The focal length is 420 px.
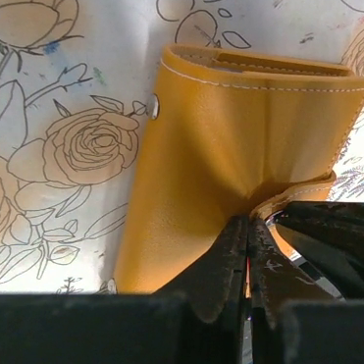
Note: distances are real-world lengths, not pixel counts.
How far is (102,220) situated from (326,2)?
3.86 inches

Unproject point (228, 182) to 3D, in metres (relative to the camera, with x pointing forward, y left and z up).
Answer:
(0.130, -0.015, 0.000)

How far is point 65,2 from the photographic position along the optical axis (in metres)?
0.096

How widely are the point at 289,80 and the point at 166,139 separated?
0.038 m

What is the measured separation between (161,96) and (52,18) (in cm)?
3.1

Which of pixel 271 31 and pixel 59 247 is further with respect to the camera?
pixel 59 247

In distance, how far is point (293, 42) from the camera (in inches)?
4.99

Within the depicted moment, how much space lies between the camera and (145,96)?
0.391ft

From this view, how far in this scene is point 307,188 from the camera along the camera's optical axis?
0.487 ft

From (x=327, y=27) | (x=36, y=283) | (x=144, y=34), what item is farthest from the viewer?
(x=36, y=283)

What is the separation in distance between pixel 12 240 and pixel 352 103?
11.3cm

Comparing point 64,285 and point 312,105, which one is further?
point 64,285

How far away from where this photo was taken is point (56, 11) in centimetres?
9.7

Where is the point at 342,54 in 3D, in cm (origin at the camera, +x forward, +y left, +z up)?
(13.8, -5.6, 4.4)

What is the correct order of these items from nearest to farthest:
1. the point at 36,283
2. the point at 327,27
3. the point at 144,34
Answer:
the point at 144,34, the point at 327,27, the point at 36,283

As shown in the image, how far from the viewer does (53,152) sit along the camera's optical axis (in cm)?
11.9

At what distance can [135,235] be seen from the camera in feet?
0.453

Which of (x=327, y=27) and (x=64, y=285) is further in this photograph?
(x=64, y=285)

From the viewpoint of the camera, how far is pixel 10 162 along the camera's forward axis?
0.116m

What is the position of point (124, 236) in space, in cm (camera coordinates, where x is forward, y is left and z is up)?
(14.6, 1.8, -1.8)

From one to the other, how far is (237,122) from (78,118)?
4.2 centimetres

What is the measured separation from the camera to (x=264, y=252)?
104mm

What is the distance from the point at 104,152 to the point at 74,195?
17mm
